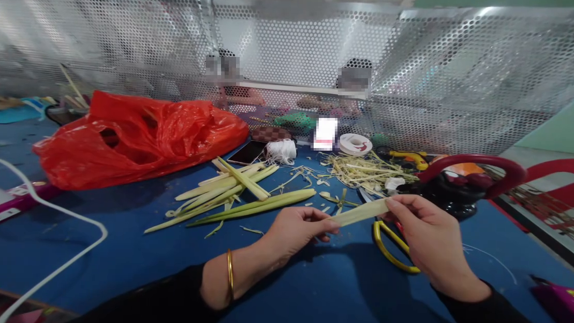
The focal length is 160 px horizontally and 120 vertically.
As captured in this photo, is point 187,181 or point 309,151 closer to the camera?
point 187,181

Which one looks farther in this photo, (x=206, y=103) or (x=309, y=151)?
(x=309, y=151)

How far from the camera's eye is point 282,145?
476mm

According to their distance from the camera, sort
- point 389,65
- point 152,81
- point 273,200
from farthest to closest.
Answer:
1. point 152,81
2. point 389,65
3. point 273,200

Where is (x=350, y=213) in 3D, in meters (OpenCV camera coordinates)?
(0.101, 0.108, 0.259)

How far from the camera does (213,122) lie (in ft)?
1.430

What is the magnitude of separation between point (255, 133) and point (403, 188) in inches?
19.40

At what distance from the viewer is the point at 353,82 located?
17.82 inches

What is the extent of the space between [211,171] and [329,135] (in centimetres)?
41.0

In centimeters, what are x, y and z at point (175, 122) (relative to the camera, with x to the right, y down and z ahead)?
(-21.0, -9.8, 30.5)

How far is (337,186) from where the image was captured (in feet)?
1.376

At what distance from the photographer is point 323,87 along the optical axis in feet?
1.593

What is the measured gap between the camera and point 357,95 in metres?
0.477

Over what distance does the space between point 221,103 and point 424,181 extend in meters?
0.667

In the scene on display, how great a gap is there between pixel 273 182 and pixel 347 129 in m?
0.380

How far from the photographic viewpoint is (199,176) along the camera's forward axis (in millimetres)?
427

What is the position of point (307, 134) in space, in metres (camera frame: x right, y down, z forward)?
(0.085, -0.150, 0.642)

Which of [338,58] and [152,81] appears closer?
[338,58]

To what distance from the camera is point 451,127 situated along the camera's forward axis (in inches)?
18.31

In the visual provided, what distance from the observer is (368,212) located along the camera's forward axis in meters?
0.253

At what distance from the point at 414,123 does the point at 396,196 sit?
0.410m

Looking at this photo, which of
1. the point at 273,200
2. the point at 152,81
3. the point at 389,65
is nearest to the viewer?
the point at 273,200

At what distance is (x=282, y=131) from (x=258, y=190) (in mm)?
313
